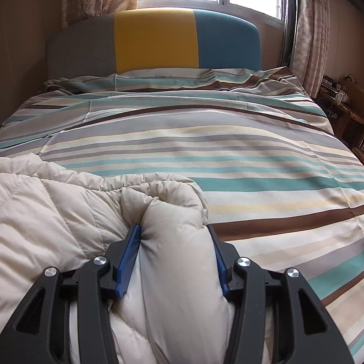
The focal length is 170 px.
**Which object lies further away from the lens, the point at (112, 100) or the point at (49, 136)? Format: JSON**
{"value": "point at (112, 100)"}

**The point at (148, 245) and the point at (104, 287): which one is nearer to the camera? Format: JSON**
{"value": "point at (104, 287)"}

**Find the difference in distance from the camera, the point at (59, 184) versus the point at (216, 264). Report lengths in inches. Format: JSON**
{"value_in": 1.1}

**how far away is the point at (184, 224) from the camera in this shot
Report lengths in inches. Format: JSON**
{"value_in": 3.8}

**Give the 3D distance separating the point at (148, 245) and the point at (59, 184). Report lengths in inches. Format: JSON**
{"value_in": 3.3}

